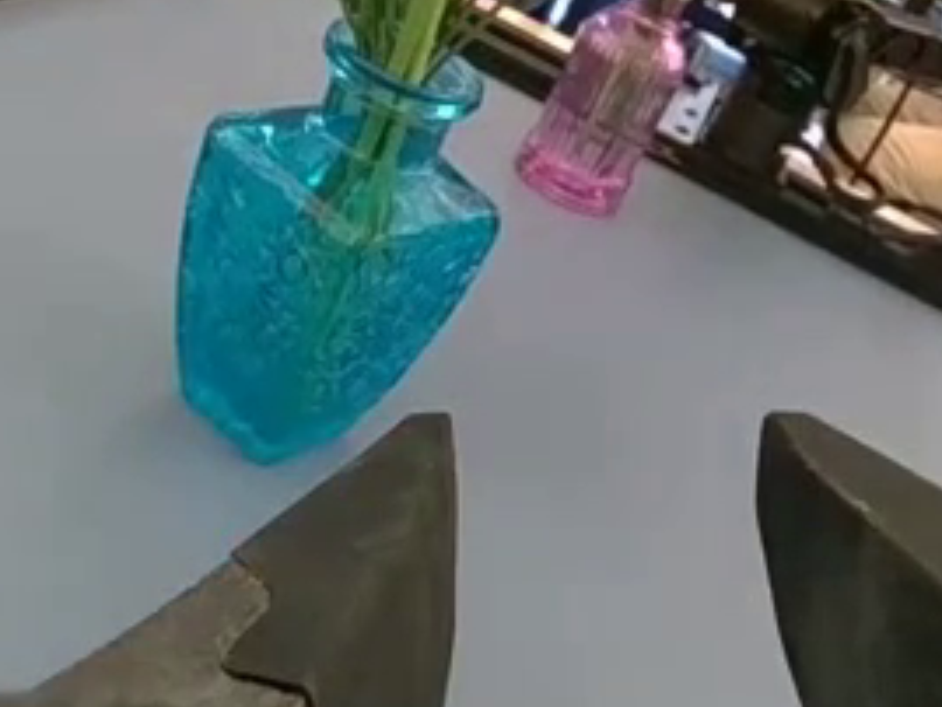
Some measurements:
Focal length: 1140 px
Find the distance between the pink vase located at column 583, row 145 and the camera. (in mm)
587 millimeters

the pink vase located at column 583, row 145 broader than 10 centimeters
No

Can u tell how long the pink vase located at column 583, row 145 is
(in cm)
11.0 centimeters

